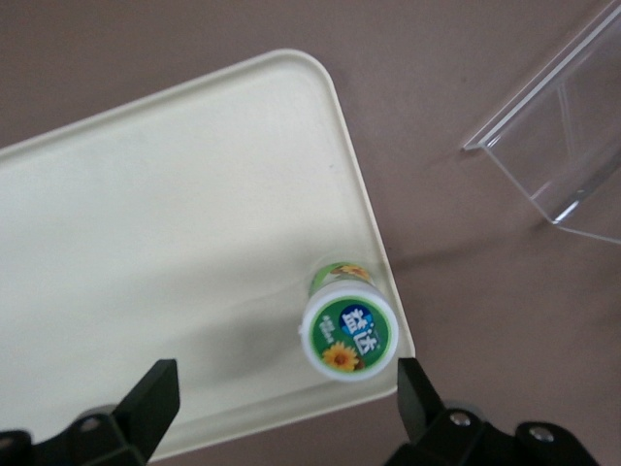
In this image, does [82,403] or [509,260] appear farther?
[82,403]

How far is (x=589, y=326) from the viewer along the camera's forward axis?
0.283m

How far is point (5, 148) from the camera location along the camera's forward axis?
0.278m

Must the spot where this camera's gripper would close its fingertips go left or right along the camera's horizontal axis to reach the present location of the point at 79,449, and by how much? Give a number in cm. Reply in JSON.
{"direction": "left", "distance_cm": 4.5}

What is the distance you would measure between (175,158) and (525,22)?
0.266 meters

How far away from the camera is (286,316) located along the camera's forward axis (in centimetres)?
28.8

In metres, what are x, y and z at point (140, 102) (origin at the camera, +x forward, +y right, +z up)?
(0.267, -0.126, 0.094)

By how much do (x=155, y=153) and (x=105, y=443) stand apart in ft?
0.742

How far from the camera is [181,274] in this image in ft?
0.940

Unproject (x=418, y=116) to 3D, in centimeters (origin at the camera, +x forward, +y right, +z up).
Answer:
(26.7, 7.4, 8.4)

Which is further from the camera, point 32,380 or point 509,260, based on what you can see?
point 32,380

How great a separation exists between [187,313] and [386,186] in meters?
0.180

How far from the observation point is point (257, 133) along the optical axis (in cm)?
27.1

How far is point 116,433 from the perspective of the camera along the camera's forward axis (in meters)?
0.093

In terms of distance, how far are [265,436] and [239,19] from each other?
320 millimetres

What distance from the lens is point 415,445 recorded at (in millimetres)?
80

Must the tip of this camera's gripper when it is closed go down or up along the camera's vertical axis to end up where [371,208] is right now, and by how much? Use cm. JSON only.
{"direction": "up", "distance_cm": 7.2}

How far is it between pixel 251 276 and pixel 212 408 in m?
0.115

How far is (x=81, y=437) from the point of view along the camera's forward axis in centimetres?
9.1

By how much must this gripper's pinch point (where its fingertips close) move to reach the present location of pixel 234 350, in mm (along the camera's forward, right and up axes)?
(139, -54, -39)

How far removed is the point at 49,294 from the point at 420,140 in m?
0.309

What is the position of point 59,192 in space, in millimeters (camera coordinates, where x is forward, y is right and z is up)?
(281, -193, 31)

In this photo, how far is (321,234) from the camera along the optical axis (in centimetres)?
27.9

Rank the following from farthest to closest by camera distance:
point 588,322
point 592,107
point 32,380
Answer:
point 32,380
point 588,322
point 592,107

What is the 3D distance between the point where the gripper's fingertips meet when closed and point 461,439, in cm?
8.1

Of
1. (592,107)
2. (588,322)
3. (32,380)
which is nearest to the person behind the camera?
(592,107)
